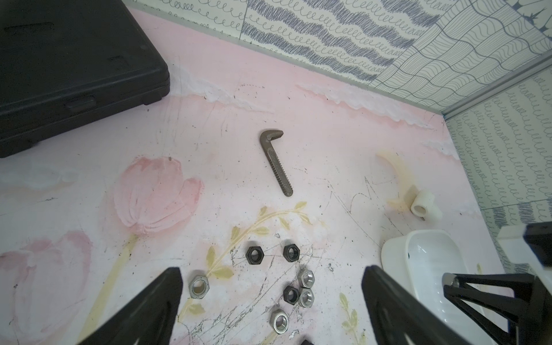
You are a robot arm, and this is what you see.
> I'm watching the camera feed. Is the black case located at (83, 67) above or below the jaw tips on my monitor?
above
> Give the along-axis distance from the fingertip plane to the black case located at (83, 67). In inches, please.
about 9 in
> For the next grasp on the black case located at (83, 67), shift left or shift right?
left
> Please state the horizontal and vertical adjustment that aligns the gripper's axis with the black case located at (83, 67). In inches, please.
left by 10 in, up by 3 in
